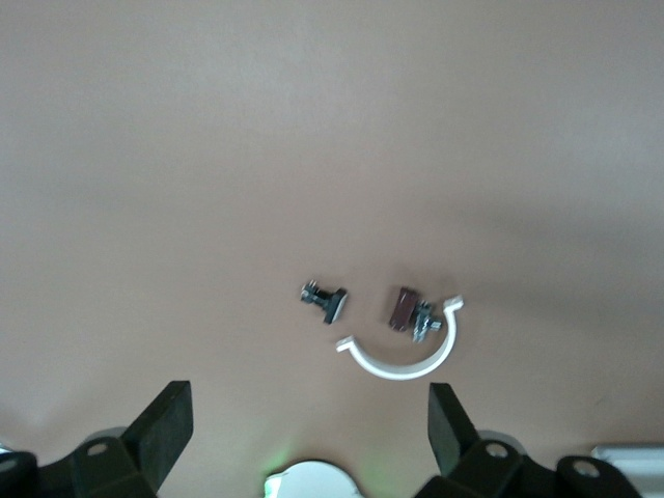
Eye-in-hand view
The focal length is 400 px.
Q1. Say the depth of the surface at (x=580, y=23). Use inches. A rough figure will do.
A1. 19 inches.

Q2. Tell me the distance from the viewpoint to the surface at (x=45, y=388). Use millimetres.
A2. 760 millimetres.

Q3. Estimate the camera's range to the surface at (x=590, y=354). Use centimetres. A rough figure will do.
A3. 58 centimetres.

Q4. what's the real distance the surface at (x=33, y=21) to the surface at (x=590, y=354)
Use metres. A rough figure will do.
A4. 0.94 metres.

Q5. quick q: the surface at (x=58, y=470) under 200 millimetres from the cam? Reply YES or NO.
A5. YES.

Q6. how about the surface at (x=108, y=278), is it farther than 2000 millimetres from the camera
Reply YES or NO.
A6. NO.

